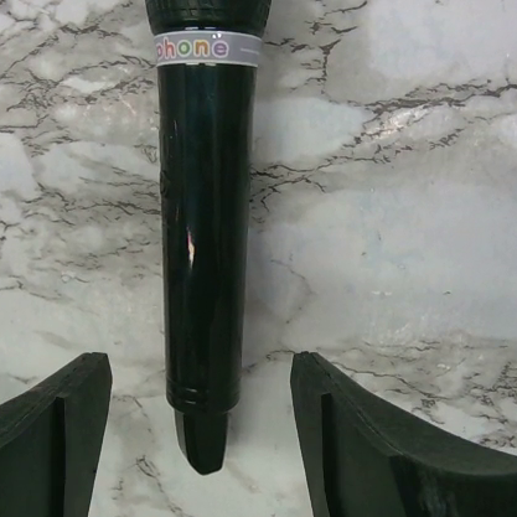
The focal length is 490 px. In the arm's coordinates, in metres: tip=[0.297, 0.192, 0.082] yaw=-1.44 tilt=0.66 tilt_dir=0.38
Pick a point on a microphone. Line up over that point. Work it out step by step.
Microphone: pixel (207, 40)
Where the gripper would land: (223, 328)
Error right in the image ≈ -0.001 m
Error up in the image ≈ 0.097 m
Image right, in the arm's axes = (cos(yaw), sin(yaw)) = (cos(-1.44), sin(-1.44)) = (0.130, -0.991)
Image up, in the arm's axes = (-sin(yaw), cos(yaw)) = (0.991, 0.130)
Move = error right × image right + error up × image up = -0.001 × (0.130, -0.991) + 0.097 × (0.991, 0.130) = (0.096, 0.014) m
Target = tip + move = (0.297, 0.192) + (0.096, 0.014) = (0.393, 0.206) m
Length of the move = √(0.096² + 0.014²) = 0.097 m
Lined up to begin with (within 0.02 m)? 0.097 ≥ 0.02, so no
